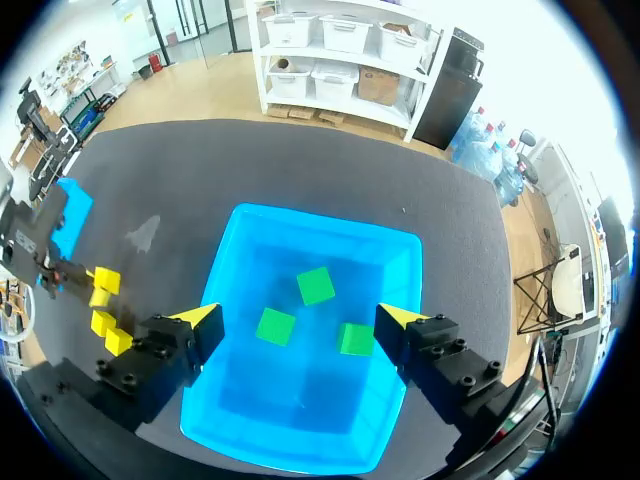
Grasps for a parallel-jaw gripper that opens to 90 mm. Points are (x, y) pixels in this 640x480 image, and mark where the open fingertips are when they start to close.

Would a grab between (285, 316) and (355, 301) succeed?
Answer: No

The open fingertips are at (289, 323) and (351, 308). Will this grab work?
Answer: No

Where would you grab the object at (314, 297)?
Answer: [[290, 296], [338, 281]]

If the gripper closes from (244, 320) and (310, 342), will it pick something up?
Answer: Yes

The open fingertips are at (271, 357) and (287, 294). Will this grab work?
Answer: Yes

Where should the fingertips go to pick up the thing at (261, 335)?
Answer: [[255, 317], [303, 335]]

